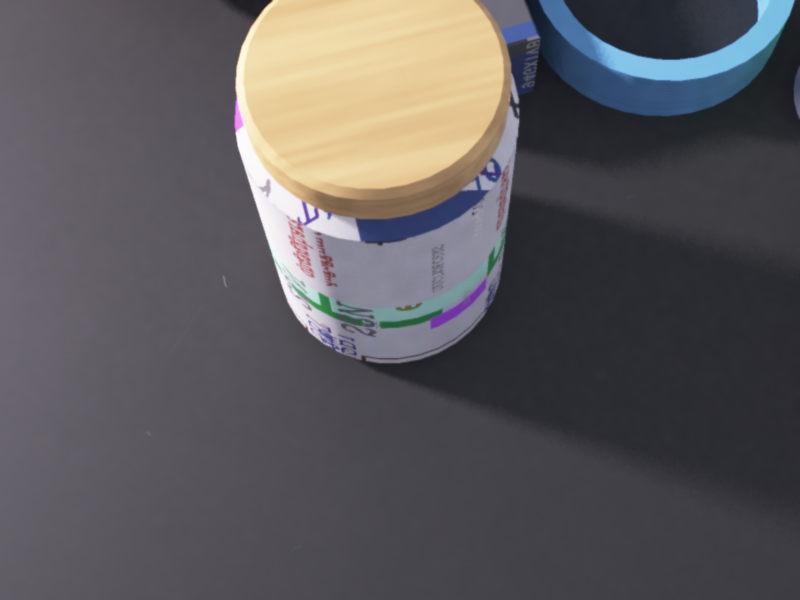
Q1. Taking pixel column 395, row 19 as the reference, how far behind it is pixel column 494, row 0 in depth? Give it in cm. Reply in plain English.
A1. Roughly 10.5 cm farther from the camera.

Q2. whats closer to the camera the jar @ column 381, row 165 or pixel column 39, row 109
Reply in plain English.
A2. The closer one is the jar @ column 381, row 165.

Q3. From this vantage point, how far off is pixel column 634, row 58? Give it in cm. Reply in plain English.
A3. It's roughly 42.4 cm from the lens.

